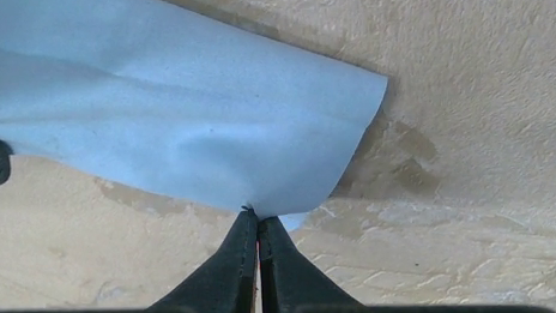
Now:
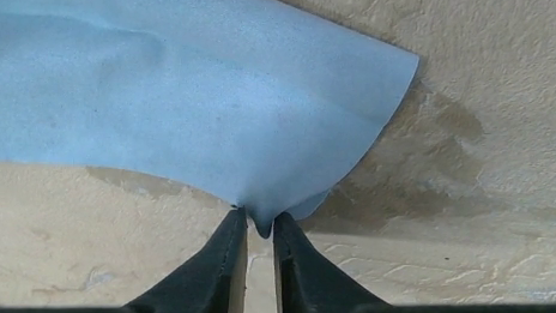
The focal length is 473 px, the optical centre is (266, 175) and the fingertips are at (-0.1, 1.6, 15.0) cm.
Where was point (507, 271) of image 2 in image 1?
[469, 275]
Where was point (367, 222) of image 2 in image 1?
[346, 233]
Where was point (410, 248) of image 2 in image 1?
[385, 256]
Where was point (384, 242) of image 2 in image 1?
[362, 251]
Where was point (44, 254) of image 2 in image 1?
[59, 272]
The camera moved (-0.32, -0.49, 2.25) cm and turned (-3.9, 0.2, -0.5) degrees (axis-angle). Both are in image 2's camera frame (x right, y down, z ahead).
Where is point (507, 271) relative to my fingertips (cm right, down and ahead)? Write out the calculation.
Same point in image 1: (469, 275)
Lens distortion: small
Corrected for the turn = (469, 275) rotated by (3.9, -0.2, 0.5) degrees = (464, 243)
Parallax in x = 464 - 507 = -43 px
Pixels from centre = 464 - 266 = 198 px
Depth = (focal length * move right - pixels from centre * move ahead) / parallax = (473 * (-0.32) - 198 * 2.25) / (-43) = (-151.36 - 445.5) / (-43) = -596.86 / (-43) = 13.9 cm
Right of the camera = (x - centre x) * depth / focal length = (507 - 266) * 13.9 / 473 = 7.1 cm
Down from the camera = (y - centre y) * depth / focal length = (271 - 175) * 13.9 / 473 = 2.8 cm
Offset = (right, down, depth) - fingertips = (7.1, 2.8, 13.9) - (-0.1, 1.6, 15.0) = (7.2, 1.2, -1.1) cm
Would the fingertips close on that exact spot? no
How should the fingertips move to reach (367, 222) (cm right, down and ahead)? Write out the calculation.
Same point in image 1: (346, 233)
Lens distortion: small
Corrected for the turn = (346, 233) rotated by (3.9, -0.2, 0.5) degrees = (343, 201)
Parallax in x = 343 - 367 = -24 px
Pixels from centre = 343 - 266 = 77 px
Depth = (focal length * move right - pixels from centre * move ahead) / parallax = (473 * (-0.32) - 77 * 2.25) / (-24) = (-151.36 - 173.25) / (-24) = -324.61 / (-24) = 13.5 cm
Right of the camera = (x - centre x) * depth / focal length = (367 - 266) * 13.5 / 473 = 2.9 cm
Down from the camera = (y - centre y) * depth / focal length = (222 - 175) * 13.5 / 473 = 1.3 cm
Offset = (right, down, depth) - fingertips = (2.9, 1.3, 13.5) - (-0.1, 1.6, 15.0) = (3.0, -0.3, -1.5) cm
Would the fingertips close on that exact spot? maybe
